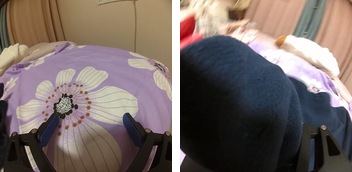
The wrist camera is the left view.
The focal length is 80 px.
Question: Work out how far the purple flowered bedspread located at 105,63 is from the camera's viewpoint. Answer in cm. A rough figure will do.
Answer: 21 centimeters

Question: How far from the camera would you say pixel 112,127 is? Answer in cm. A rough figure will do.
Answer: 9 centimeters

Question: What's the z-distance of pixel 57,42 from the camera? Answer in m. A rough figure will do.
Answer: 0.61 meters

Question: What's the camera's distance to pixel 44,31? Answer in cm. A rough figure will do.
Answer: 95 centimeters

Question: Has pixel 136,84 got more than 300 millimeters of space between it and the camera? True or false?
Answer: false

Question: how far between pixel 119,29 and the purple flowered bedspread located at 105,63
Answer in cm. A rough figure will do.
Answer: 60 centimeters

